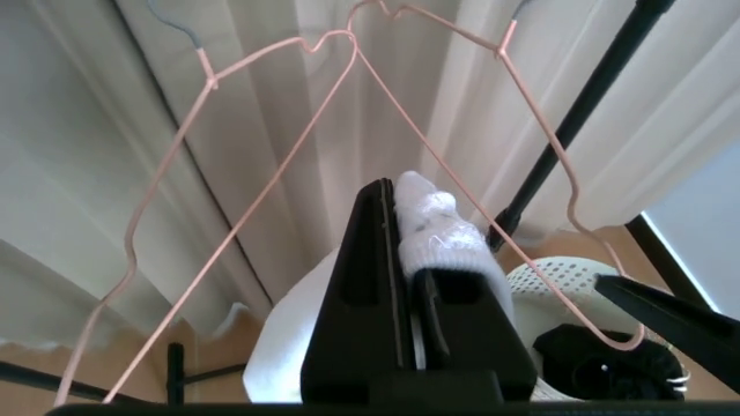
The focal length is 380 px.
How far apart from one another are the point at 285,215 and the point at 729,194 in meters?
1.35

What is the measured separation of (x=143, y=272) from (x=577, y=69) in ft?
3.19

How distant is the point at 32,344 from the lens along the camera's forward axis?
44.79 inches

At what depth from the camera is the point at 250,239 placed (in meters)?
0.84

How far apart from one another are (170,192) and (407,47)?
49.8 cm

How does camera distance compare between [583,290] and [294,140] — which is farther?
[583,290]

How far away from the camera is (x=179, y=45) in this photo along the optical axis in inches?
18.28

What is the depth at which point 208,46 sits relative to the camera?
1.608ft

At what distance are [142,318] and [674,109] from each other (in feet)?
5.02

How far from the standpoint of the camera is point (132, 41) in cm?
44.1

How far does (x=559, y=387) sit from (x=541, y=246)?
607 mm

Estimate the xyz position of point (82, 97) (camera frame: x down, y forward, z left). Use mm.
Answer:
(-153, 513, 389)

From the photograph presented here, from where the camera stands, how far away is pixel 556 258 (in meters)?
1.09

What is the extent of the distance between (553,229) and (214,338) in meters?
1.28

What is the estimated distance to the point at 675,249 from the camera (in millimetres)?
1365

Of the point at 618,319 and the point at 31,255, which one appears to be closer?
the point at 31,255

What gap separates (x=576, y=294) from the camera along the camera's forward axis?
1.20m

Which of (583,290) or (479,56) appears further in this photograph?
(583,290)

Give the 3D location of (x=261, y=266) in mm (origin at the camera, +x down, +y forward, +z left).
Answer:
(146, 959, 265)

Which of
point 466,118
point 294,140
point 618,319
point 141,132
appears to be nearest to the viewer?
point 141,132

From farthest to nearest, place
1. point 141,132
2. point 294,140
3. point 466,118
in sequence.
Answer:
point 466,118, point 294,140, point 141,132

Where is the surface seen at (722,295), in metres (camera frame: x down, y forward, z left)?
(0.288, 1.238, -1.185)

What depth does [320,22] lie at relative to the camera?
0.51m
